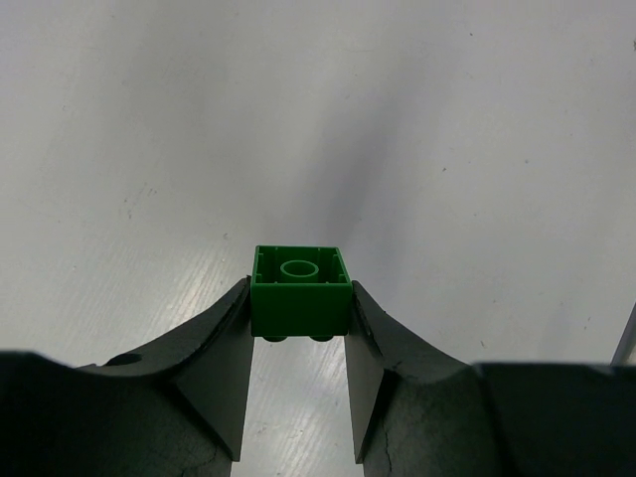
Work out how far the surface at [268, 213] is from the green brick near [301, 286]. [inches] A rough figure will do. 6in.
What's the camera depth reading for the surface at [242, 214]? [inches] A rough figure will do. 11in.
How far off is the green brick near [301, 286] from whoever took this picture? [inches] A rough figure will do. 5in.
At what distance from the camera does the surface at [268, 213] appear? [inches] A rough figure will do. 11in.
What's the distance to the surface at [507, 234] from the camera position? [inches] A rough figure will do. 12in.
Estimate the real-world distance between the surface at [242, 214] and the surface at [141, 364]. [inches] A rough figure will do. 8in.
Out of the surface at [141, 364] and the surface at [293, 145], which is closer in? The surface at [141, 364].
